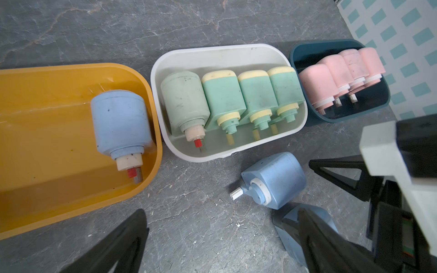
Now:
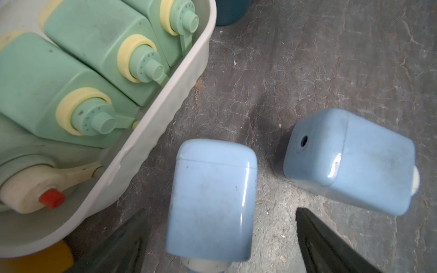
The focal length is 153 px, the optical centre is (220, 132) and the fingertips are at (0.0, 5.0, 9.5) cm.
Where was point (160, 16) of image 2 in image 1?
[281, 108]
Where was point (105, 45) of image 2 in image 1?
[259, 106]
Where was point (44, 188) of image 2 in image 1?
[199, 137]
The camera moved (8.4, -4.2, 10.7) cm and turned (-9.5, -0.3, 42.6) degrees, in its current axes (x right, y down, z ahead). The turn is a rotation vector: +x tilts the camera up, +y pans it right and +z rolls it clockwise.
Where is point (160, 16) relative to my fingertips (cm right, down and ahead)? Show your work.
In image 1: (281, 108)
Lens distortion: small
With the camera's turn undone = (281, 108) rotated by (9.5, 0.3, -42.6) degrees = (242, 45)
Parallax in x = 242 − 160 = 82 px
Pixels from centre = 242 − 220 = 22 px
Depth = (focal length × move right − pixels from centre × move ahead) / parallax = (153 × 8.4 − 22 × 10.7) / 82 = (1285.2 − 235.4) / 82 = 1049.8 / 82 = 12.8 cm
Right of the camera ≈ -5.1 cm
Down from the camera ≈ -9.0 cm
From the fingertips = (right, down, depth) − fingertips = (-5.1, -9.0, 12.8) − (0.0, 5.0, 9.5) = (-5.1, -14.0, 3.3) cm
Between the fingers? no
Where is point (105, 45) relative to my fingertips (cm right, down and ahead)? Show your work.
In image 1: (259, 106)
Lens distortion: small
With the camera's turn undone = (259, 106) rotated by (9.5, 0.3, -42.6) degrees = (223, 60)
Parallax in x = 223 − 105 = 118 px
Pixels from centre = 223 − 220 = 3 px
Depth = (focal length × move right − pixels from centre × move ahead) / parallax = (153 × 8.4 − 3 × 10.7) / 118 = (1285.2 − 32.1) / 118 = 1253.1 / 118 = 10.6 cm
Right of the camera ≈ -8.0 cm
Down from the camera ≈ -5.6 cm
From the fingertips = (right, down, depth) − fingertips = (-8.0, -5.6, 10.6) − (0.0, 5.0, 9.5) = (-8.0, -10.6, 1.1) cm
Between the fingers? no
